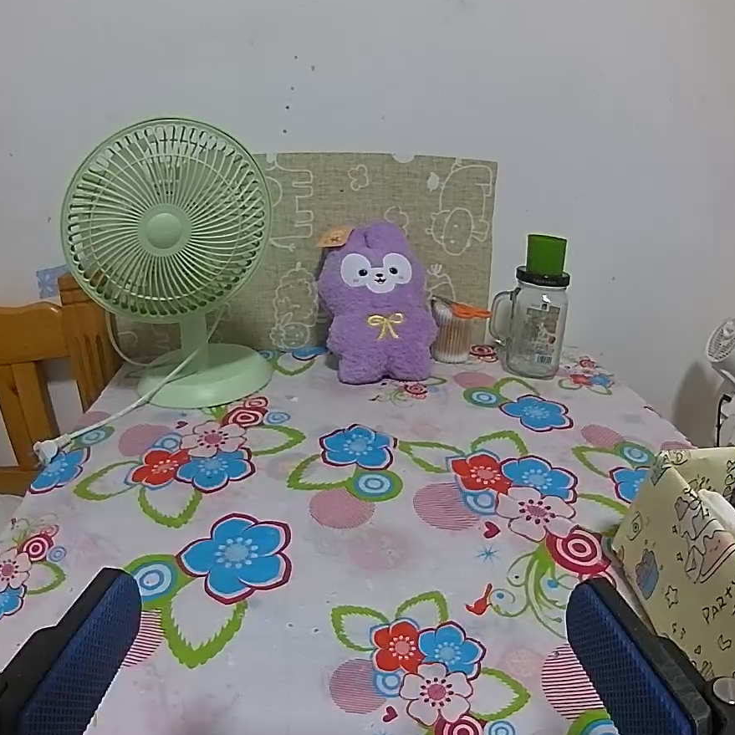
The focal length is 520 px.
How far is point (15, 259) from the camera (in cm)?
62.9
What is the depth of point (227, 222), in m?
0.47
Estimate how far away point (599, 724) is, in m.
0.23
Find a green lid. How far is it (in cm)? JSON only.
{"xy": [547, 251], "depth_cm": 59.1}
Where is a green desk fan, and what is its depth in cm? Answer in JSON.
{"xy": [166, 213], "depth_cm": 43.4}
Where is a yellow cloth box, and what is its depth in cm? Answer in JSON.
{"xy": [701, 591], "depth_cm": 23.5}
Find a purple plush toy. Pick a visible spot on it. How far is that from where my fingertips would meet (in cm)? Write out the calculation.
Where the fingertips would meet: pixel (350, 560), depth ≈ 13.1 cm
Purple plush toy: pixel (370, 285), depth ≈ 62.0 cm
Forward = object depth − fingertip depth = 62.0 − 13.1 = 48.9 cm
Right of the fingertips ≈ 2.5 cm
Down from the fingertips ≈ -20.9 cm
Distance = √(forward² + right² + down²) = √(48.9² + 2.5² + (-20.9)²) = 53.2 cm
